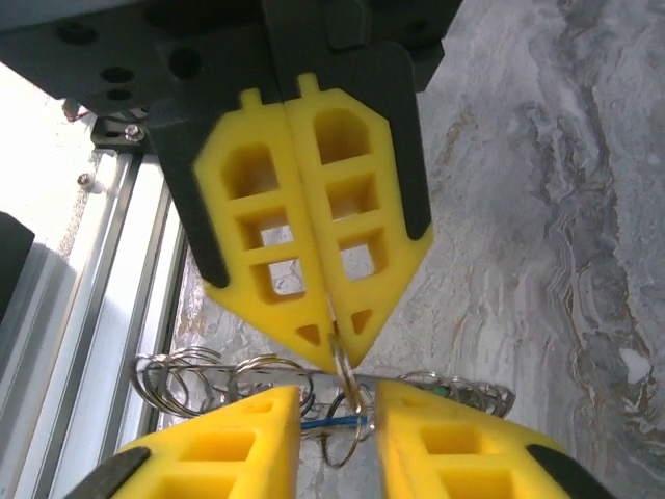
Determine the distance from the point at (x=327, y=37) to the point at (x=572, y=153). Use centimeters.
32.2
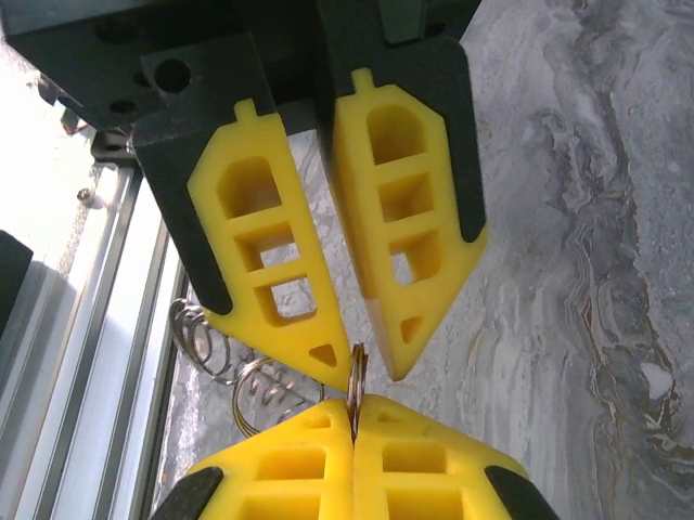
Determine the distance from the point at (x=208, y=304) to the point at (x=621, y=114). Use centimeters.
40.0
